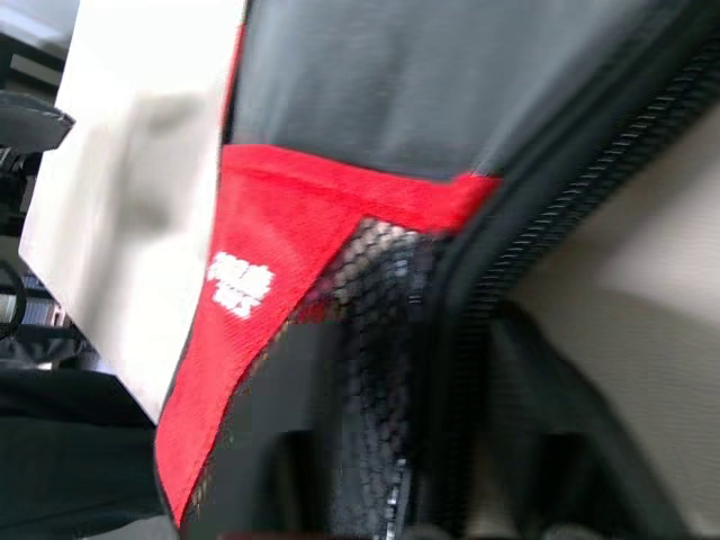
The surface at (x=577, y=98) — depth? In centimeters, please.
7.2 cm
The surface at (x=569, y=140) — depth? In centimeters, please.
7.1 cm
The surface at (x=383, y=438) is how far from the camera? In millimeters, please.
89 mm
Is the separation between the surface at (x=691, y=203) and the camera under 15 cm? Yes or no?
yes
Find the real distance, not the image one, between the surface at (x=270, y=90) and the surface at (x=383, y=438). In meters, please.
0.110 m
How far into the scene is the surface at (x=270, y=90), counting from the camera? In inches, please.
5.5 in
